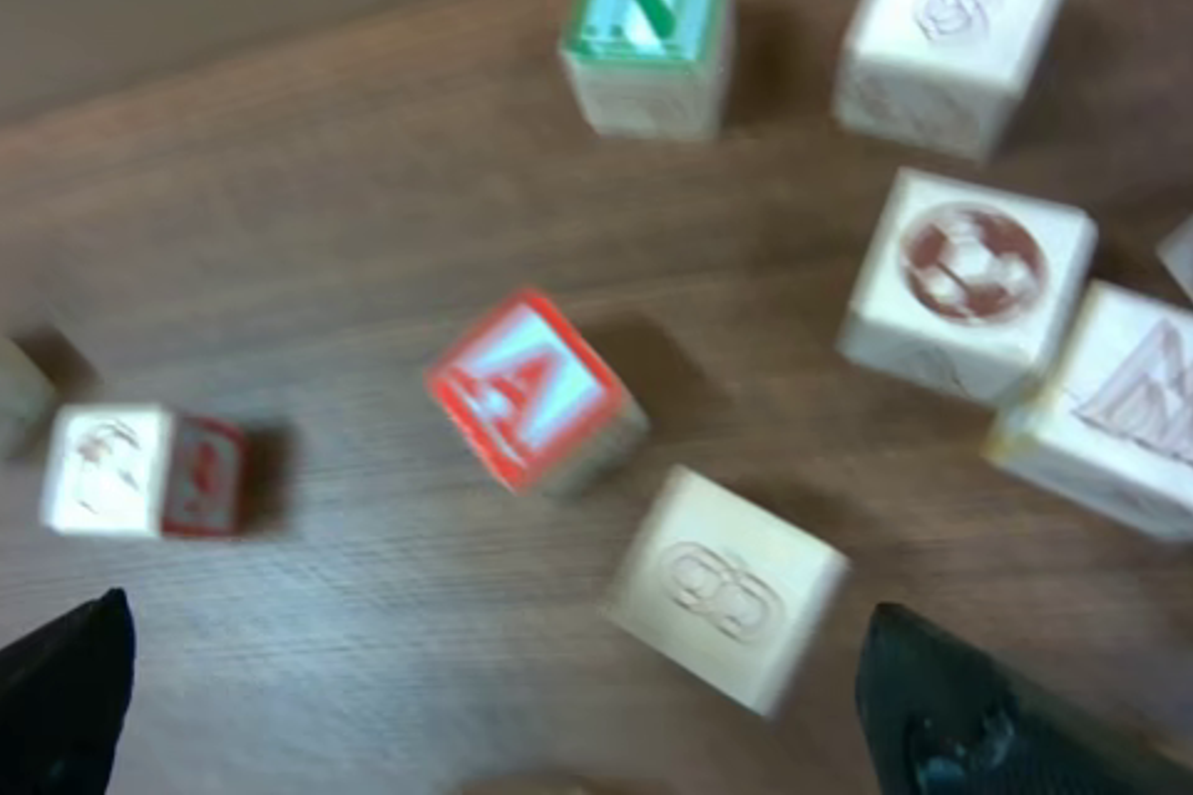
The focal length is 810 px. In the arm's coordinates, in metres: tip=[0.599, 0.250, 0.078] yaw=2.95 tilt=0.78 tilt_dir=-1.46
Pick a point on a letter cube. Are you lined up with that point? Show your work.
Letter cube: pixel (1151, 433)
Spot straight below the gripper: (605, 623)
Error right in the picture ≈ 0.093 m
Error up in the picture ≈ 0.030 m
Picture right, in the arm's axes = (cos(yaw), sin(yaw)) = (cos(2.95), sin(2.95)) = (-0.982, 0.190)
Picture up, in the arm's axes = (-sin(yaw), cos(yaw)) = (-0.190, -0.982)
Move = error right * picture right + error up * picture up = 0.093 * (-0.982, 0.190) + 0.030 * (-0.190, -0.982) = (-0.097, -0.012) m
New position = tip + move = (0.599, 0.250) + (-0.097, -0.012) = (0.502, 0.238) m
Distance to move = sqrt((-0.097)^2 + (-0.012)^2) = 0.098 m
Lined up (within 0.02 m)? 0.098 >= 0.02, so no
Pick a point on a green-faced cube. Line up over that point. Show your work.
Green-faced cube: pixel (647, 38)
Spot straight below the gripper: (605, 623)
Error right in the picture ≈ 0.019 m
Error up in the picture ≈ 0.120 m
Picture right, in the arm's axes = (cos(yaw), sin(yaw)) = (cos(2.95), sin(2.95)) = (-0.982, 0.190)
Picture up, in the arm's axes = (-sin(yaw), cos(yaw)) = (-0.190, -0.982)
Move = error right * picture right + error up * picture up = 0.019 * (-0.982, 0.190) + 0.120 * (-0.190, -0.982) = (-0.041, -0.114) m
New position = tip + move = (0.599, 0.250) + (-0.041, -0.114) = (0.558, 0.136) m
Distance to move = sqrt((-0.041)^2 + (-0.114)^2) = 0.121 m
Lined up before moving (within 0.02 m)? 0.121 >= 0.02, so no
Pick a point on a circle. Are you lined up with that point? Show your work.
Circle: pixel (975, 264)
Spot straight below the gripper: (605, 623)
Error right in the picture ≈ 0.073 m
Error up in the picture ≈ 0.061 m
Picture right, in the arm's axes = (cos(yaw), sin(yaw)) = (cos(2.95), sin(2.95)) = (-0.982, 0.190)
Picture up, in the arm's axes = (-sin(yaw), cos(yaw)) = (-0.190, -0.982)
Move = error right * picture right + error up * picture up = 0.073 * (-0.982, 0.190) + 0.061 * (-0.190, -0.982) = (-0.083, -0.046) m
New position = tip + move = (0.599, 0.250) + (-0.083, -0.046) = (0.516, 0.204) m
Distance to move = sqrt((-0.083)^2 + (-0.046)^2) = 0.095 m
Lined up (within 0.02 m)? 0.095 >= 0.02, so no
